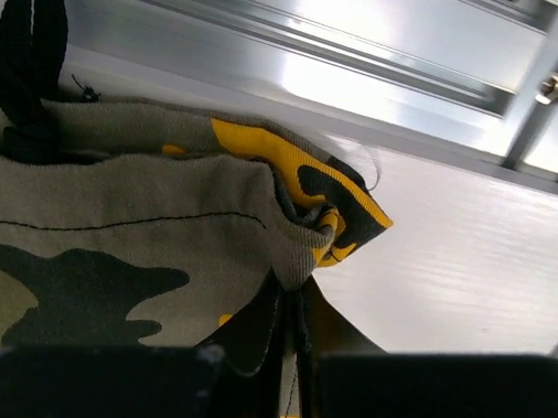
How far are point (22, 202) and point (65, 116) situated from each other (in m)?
0.031

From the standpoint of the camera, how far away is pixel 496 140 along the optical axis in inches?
6.38

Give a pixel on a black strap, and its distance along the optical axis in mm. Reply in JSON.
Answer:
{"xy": [25, 60], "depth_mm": 125}

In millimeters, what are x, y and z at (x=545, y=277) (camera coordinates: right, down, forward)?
(115, 29, 180)

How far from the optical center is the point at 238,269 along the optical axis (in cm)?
15.2

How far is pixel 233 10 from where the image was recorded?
0.428 ft

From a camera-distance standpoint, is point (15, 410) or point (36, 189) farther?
point (36, 189)

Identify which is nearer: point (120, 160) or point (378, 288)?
point (120, 160)

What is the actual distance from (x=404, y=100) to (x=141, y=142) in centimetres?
8.9

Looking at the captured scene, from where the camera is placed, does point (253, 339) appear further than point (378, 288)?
No

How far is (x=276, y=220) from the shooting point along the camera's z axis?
13.5cm

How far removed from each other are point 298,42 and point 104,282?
0.104 meters

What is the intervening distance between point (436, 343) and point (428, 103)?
107 mm

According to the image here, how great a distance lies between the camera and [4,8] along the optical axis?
12.0 cm

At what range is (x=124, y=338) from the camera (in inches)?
6.43

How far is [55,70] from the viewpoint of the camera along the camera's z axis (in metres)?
0.127

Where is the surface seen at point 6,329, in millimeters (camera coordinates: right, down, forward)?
(-98, 43, 157)

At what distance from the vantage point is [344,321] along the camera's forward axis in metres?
0.095
